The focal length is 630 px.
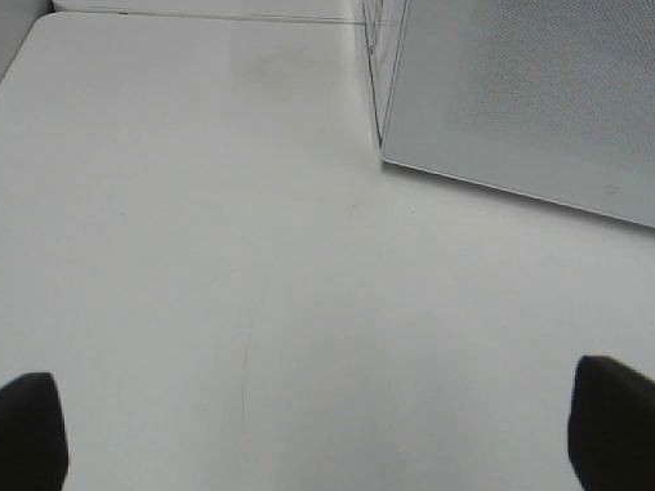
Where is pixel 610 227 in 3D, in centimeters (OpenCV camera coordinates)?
(22.1, -1.4, 50.8)

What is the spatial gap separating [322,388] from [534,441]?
128 millimetres

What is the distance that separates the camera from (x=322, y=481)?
357mm

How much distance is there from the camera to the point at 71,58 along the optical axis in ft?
2.008

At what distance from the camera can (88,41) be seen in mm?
633

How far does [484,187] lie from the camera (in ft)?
1.730

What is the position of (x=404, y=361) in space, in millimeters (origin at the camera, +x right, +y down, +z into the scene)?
(49, 75, 413)

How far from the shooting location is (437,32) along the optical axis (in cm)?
42.4

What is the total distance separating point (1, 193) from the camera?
0.486 meters

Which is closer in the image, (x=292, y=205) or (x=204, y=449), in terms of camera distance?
(x=204, y=449)

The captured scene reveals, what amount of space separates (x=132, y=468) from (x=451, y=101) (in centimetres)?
32.3

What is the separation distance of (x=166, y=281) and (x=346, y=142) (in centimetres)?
20.8

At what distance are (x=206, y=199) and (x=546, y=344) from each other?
0.886 ft

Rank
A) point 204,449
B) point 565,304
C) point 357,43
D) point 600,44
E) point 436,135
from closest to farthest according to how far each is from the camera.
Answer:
point 204,449, point 600,44, point 565,304, point 436,135, point 357,43

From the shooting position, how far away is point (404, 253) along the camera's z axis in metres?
0.476

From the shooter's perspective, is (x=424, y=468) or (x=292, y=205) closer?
(x=424, y=468)

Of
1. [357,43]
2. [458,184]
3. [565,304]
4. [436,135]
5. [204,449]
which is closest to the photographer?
[204,449]

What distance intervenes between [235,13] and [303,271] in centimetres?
36.5

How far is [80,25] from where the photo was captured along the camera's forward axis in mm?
651

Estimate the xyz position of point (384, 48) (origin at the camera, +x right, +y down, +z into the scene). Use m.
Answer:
(0.046, -0.159, 0.513)

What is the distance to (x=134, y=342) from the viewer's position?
40.7cm

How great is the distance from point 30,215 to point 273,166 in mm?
191

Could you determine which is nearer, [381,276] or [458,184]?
[381,276]
